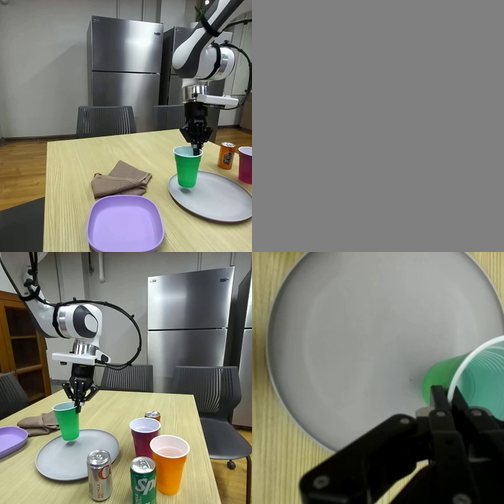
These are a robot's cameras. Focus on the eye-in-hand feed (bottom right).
[request] How much distance separates the camera from the gray plate at 368,329 in m?
[reply] About 0.29 m.
[request] Distance from camera: which is greater, the point at 499,414 or the point at 368,324?
[reply] The point at 368,324.
[request] 0.4 m — is the point at 383,295 closer than that to the camera? (Y/N)
[reply] Y.
[request] I'd like the distance from the camera to the point at 403,482. I need it in m.
[reply] About 0.28 m.
[request] In the actual world, the gray plate at 368,329 is how far from the point at 425,315 in m?
[reply] About 0.07 m.
[request] depth from camera for the point at 380,351
I need it in m.
[reply] About 0.29 m.
[request] distance from the point at 383,295 to the point at 380,351 in m?
[reply] About 0.06 m.
